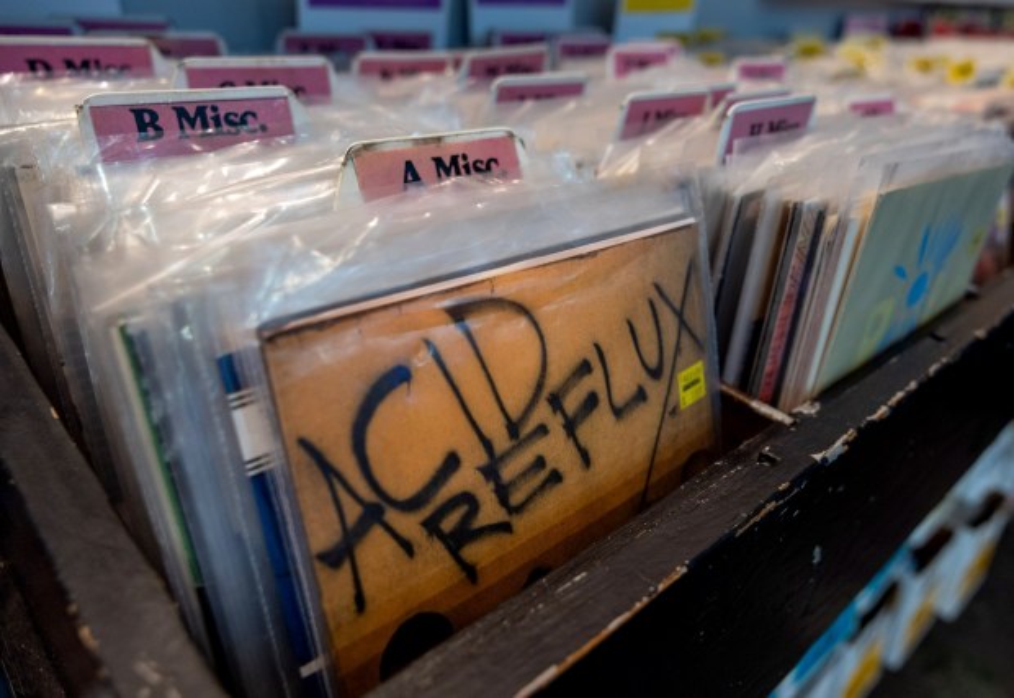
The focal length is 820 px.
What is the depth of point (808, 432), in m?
0.36
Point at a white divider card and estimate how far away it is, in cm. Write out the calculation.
Pixel: (185, 121)
Opposite edges: (80, 128), (301, 111)
Size in pixels = sqrt((301 - 80)**2 + (128 - 111)**2) = 222 px
Real size ~ 9.5 cm
Depth = focal length * real size / size in pixels = 820 * 9.5 / 222 = 35.1 cm
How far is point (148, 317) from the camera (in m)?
0.25
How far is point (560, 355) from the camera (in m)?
0.33
